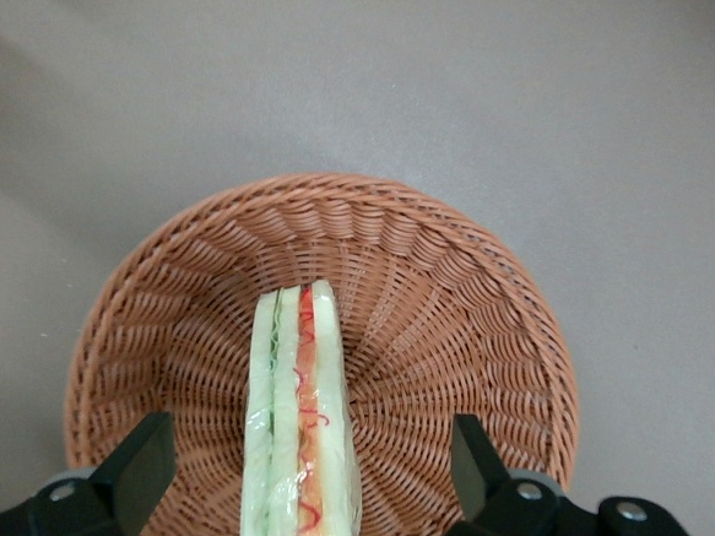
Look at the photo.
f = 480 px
(1) the camera and the point at (3, 84) less than 7 in apart?
(A) Yes
(B) No
Solution: (B)
(2) depth of the point at (75, 6)
(A) 23 in
(B) 12 in
(C) 45 in
Solution: (B)
(3) Any idea how far the point at (3, 84) is from the point at (358, 445)?
(A) 27 in
(B) 19 in
(C) 13 in
Solution: (C)
(4) Does the point at (548, 337) appear deeper in the image than the point at (136, 447)?
(A) Yes
(B) No
Solution: (A)
